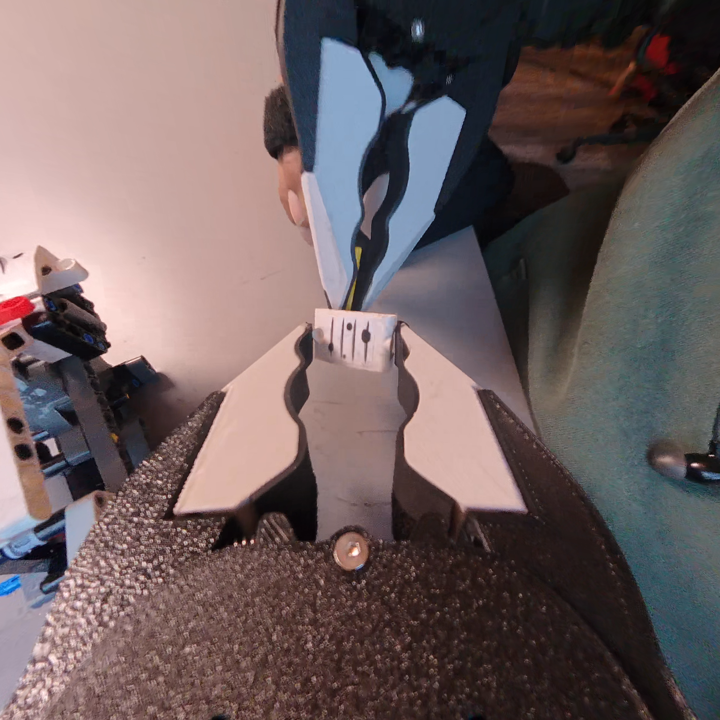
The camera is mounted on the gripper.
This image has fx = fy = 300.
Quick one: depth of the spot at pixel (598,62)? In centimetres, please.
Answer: 181.2
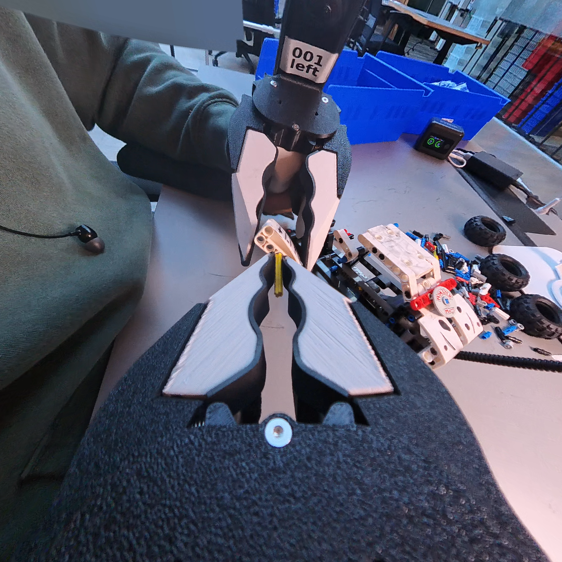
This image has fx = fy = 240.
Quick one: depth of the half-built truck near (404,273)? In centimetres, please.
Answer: 17.6
